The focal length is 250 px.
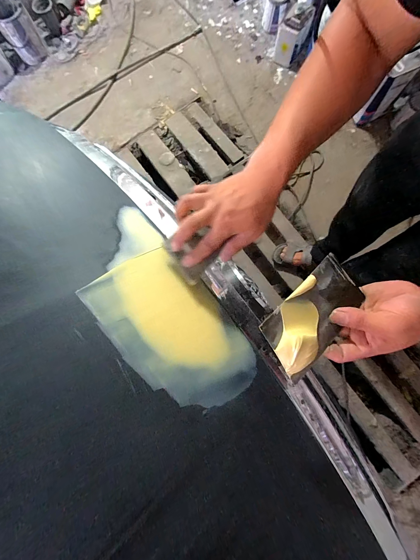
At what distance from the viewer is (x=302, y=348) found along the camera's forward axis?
26.1cm

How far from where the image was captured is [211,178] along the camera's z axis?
117.9cm

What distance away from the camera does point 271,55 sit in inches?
52.50

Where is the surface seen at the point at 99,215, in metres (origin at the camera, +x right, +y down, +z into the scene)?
(-0.163, -0.095, 0.369)

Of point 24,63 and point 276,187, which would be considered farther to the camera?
point 24,63

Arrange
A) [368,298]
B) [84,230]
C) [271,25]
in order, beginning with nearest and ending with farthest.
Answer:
[368,298] → [84,230] → [271,25]

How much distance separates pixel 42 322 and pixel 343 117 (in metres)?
0.45

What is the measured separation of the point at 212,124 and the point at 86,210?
1.16 metres

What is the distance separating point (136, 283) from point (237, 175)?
19.7 cm

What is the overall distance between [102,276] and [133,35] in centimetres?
175.3

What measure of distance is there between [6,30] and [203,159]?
1217 mm

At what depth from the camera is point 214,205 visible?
31.6 cm

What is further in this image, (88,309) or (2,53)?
(2,53)

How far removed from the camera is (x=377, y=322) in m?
0.26

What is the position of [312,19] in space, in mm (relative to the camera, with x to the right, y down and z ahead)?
(493, -1255, 1202)

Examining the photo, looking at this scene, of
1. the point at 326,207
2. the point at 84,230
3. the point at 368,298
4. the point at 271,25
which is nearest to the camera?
the point at 368,298

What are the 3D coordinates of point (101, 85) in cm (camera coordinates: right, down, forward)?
(-58.1, -104.5, 133.9)

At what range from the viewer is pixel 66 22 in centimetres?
138.8

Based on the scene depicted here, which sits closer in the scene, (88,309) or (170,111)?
(88,309)

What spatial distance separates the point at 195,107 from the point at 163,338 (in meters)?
1.38

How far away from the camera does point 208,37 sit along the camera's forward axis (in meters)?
1.37

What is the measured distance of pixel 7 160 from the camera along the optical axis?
1.202 ft

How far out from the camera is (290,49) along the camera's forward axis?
50.34 inches
